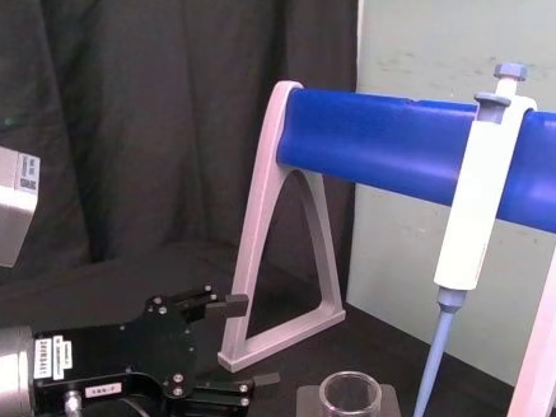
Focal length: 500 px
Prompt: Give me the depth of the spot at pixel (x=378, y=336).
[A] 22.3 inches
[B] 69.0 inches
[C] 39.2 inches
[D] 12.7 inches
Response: A

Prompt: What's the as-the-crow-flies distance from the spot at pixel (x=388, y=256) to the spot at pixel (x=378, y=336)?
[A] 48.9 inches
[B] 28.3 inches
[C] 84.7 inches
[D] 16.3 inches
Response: D

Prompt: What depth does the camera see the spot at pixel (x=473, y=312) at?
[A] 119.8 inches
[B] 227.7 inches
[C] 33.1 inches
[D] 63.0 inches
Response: C

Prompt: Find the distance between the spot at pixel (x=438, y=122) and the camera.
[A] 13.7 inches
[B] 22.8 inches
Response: A

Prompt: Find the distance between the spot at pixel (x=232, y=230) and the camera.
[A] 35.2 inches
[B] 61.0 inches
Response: A

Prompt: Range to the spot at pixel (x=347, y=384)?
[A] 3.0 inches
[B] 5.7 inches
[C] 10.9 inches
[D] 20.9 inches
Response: B

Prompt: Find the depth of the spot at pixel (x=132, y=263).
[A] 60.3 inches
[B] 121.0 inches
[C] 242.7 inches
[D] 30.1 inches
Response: D

